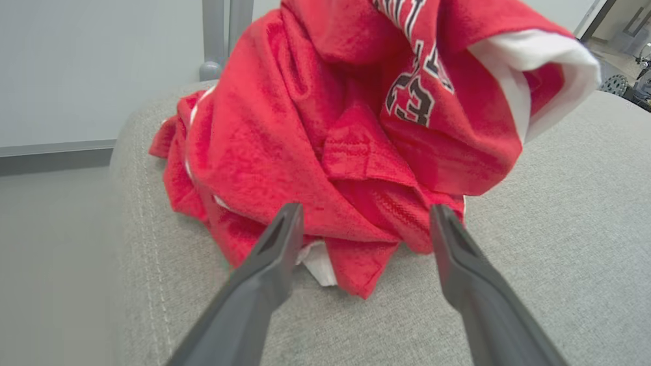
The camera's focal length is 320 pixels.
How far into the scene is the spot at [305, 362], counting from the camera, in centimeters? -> 16 cm.
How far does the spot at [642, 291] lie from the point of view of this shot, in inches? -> About 9 in.
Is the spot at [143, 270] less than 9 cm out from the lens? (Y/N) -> N
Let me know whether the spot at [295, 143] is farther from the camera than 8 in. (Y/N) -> N
